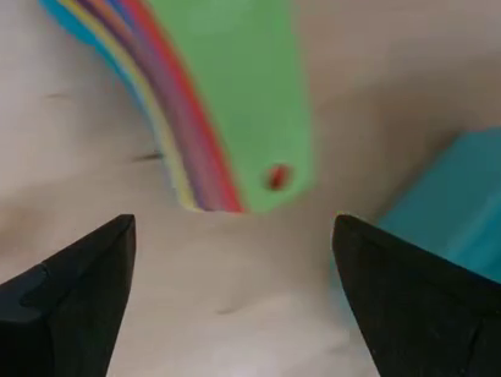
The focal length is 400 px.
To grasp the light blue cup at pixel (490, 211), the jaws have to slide right.
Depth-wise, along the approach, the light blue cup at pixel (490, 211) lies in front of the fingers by 6.6 cm.
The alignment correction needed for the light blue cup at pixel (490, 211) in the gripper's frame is 12.6 cm right and 2.8 cm down.
